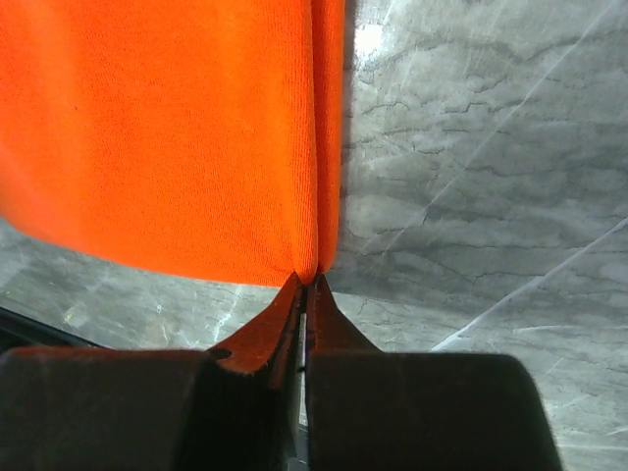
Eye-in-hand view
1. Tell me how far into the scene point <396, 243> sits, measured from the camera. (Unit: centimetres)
I'd estimate 12.4 cm.
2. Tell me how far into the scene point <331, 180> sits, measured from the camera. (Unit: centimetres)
I'd estimate 11.1 cm.
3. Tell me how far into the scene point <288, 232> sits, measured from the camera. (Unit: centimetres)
I'd estimate 12.5 cm.
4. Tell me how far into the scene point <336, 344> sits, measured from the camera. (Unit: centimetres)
I'd estimate 8.1 cm.
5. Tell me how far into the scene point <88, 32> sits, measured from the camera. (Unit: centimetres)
I'd estimate 10.2 cm.
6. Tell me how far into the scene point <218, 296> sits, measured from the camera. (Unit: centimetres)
I'd estimate 18.8 cm.
